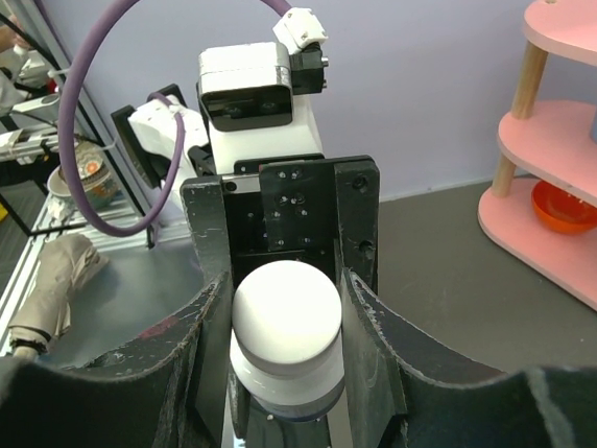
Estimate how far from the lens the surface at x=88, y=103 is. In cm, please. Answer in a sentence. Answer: The surface at x=88, y=103 sits 64.9 cm from the camera.
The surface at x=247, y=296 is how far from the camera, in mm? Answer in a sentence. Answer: The surface at x=247, y=296 lies at roughly 142 mm from the camera.
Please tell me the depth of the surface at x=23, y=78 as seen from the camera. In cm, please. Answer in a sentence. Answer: In camera coordinates, the surface at x=23, y=78 has a depth of 157.3 cm.
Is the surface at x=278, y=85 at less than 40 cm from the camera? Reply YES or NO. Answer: YES
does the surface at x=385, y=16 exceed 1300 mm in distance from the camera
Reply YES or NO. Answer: NO
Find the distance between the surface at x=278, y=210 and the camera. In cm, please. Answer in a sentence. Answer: The camera sees the surface at x=278, y=210 at a depth of 21.9 cm.
